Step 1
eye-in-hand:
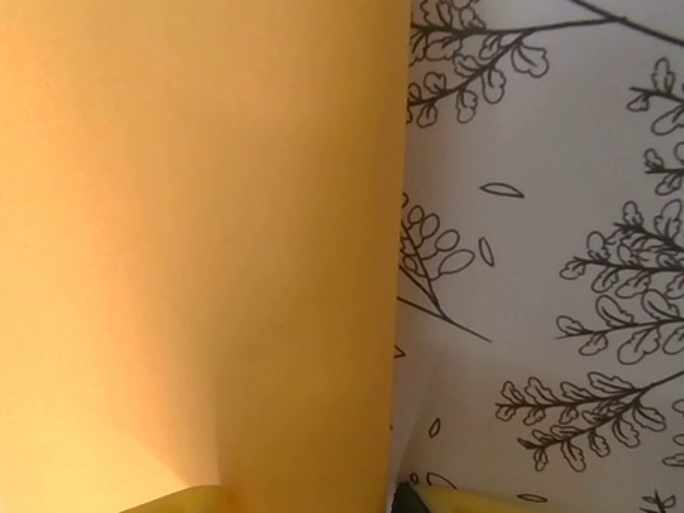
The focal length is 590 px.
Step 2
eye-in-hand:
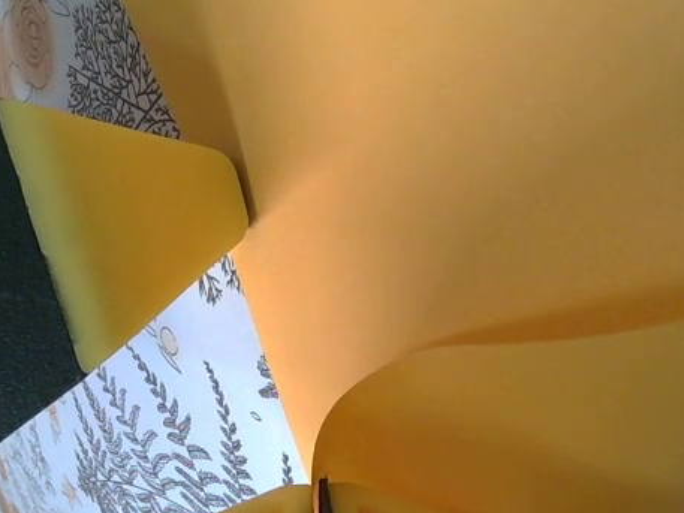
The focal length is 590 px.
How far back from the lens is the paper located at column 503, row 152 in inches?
2.7 in.
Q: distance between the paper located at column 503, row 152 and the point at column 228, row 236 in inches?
1.9 in.
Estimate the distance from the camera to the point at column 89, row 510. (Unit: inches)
9.0 in.
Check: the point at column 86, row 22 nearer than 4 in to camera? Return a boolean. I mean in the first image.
True
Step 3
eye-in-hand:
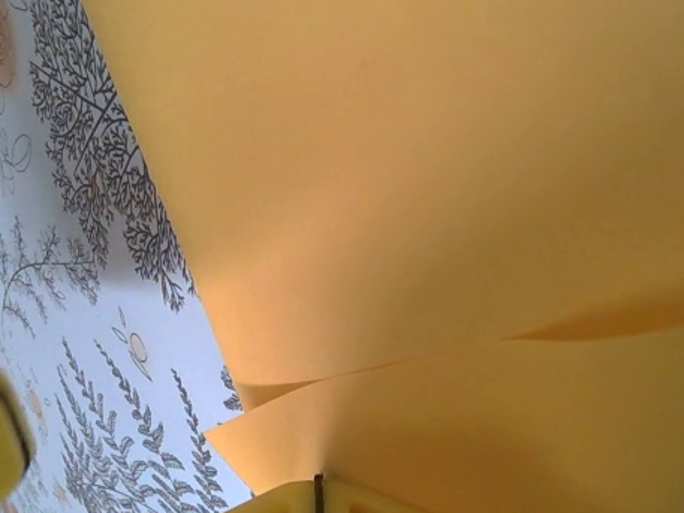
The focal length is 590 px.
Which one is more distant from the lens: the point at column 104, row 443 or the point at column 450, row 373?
The point at column 104, row 443.
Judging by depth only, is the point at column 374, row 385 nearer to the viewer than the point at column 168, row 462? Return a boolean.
True
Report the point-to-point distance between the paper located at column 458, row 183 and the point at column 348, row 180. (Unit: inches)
0.6 in.
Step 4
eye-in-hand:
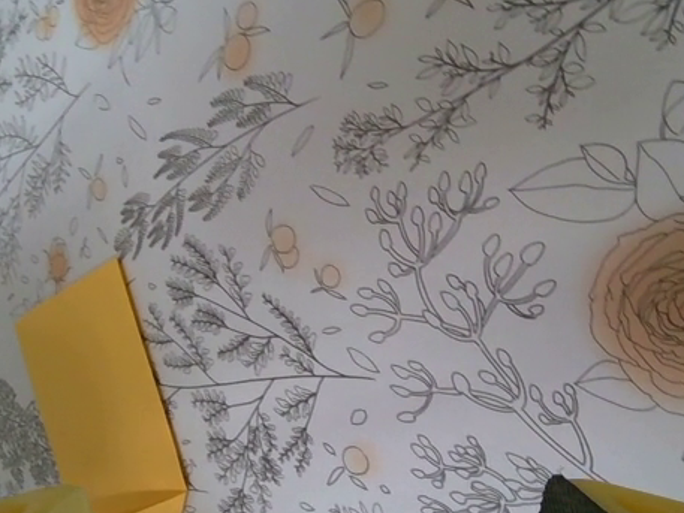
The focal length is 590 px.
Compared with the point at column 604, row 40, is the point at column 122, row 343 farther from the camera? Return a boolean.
True
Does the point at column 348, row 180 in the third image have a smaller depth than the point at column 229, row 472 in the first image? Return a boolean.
True
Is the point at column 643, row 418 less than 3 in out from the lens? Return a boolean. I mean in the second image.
True
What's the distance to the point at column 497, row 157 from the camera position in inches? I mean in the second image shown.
2.7 in.
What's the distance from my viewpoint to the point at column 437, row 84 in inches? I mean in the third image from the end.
2.8 in.
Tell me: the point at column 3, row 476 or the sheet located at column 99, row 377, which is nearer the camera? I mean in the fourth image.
The sheet located at column 99, row 377.
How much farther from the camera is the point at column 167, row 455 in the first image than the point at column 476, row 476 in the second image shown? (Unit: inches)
0.8 in.
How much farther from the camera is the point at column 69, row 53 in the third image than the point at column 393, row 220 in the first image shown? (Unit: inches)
1.7 in.
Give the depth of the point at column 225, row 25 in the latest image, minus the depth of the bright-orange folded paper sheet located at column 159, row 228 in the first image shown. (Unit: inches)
4.0 in.
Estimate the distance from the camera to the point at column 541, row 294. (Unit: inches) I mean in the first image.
2.9 in.
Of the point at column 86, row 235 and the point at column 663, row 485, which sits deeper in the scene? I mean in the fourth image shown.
The point at column 86, row 235.
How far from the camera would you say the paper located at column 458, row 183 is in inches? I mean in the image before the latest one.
2.4 in.
